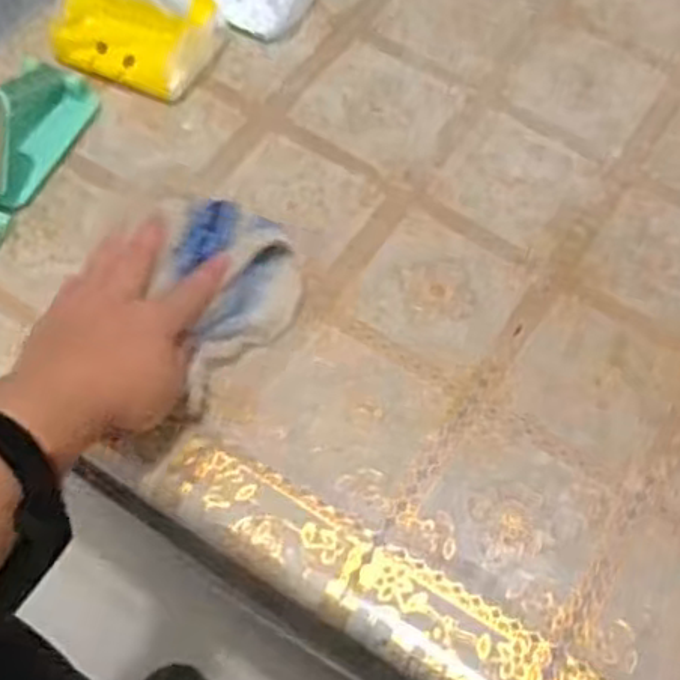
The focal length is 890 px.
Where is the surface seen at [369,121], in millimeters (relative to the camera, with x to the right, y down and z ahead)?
(24, -161, 665)

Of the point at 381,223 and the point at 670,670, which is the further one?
the point at 381,223

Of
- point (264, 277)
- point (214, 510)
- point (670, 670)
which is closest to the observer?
point (670, 670)

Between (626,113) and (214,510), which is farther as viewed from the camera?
(626,113)

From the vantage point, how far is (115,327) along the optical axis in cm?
51.4

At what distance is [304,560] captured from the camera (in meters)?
0.523

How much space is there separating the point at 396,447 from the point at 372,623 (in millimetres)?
107

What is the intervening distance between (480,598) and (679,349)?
21.3 cm

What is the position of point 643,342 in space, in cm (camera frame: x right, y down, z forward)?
(20.3, 0.2, 57.5)

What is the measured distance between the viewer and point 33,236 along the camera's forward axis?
24.78 inches

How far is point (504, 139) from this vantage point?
2.131 feet

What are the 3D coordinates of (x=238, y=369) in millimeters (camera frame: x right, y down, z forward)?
(-62, 19, 572)

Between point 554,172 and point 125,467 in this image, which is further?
point 554,172

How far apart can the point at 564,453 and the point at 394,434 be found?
0.352ft

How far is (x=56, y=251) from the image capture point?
0.625m

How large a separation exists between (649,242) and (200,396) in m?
0.324

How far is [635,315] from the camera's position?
0.584 meters

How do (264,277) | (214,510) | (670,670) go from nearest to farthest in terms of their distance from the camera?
(670,670) → (214,510) → (264,277)

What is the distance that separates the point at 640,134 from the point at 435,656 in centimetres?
40.3

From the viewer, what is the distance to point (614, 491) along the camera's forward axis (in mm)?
532

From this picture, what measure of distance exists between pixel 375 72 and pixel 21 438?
396mm

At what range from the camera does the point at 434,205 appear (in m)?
0.627

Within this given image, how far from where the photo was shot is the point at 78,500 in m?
1.043
